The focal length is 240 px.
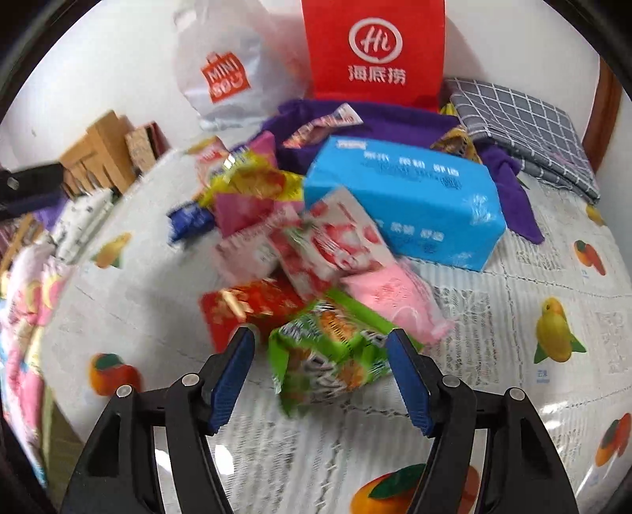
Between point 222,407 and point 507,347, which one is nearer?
point 222,407

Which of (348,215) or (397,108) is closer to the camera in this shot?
(348,215)

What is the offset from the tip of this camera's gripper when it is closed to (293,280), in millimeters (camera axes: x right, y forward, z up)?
(-20, 33, 29)

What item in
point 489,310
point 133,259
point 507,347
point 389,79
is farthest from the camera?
point 389,79

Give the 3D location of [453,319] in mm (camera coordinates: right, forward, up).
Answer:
(95, 154, -36)

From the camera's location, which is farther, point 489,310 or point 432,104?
point 432,104

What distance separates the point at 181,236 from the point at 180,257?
0.072 ft

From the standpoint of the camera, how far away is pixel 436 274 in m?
0.177

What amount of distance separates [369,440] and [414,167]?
0.188 metres

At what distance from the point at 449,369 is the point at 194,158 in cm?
43.4

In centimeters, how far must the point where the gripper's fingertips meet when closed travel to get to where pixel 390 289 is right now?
5.3

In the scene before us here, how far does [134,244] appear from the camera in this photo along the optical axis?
0.753ft

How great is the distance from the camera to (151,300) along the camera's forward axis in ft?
0.593

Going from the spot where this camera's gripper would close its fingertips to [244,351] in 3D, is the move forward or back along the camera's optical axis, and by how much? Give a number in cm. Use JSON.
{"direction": "back", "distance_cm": 3.8}

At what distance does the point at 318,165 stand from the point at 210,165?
12.2 cm

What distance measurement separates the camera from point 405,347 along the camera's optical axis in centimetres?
8.9

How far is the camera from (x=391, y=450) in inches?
4.29

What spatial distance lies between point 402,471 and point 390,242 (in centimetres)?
16.3

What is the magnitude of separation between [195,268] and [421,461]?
0.228m

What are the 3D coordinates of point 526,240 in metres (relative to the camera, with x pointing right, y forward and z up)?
(0.218, 0.189, 0.030)

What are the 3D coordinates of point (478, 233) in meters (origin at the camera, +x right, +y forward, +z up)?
(0.113, 0.147, 0.026)

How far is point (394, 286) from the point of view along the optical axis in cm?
15.1

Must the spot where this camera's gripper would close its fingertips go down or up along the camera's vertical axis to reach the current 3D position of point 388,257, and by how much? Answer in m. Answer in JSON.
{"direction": "up", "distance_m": 0.044}

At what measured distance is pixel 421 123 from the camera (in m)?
0.327

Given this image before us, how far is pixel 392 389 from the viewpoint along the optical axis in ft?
0.429

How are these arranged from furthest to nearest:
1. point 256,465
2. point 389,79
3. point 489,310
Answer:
point 389,79 → point 489,310 → point 256,465

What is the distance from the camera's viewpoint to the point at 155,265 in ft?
0.675
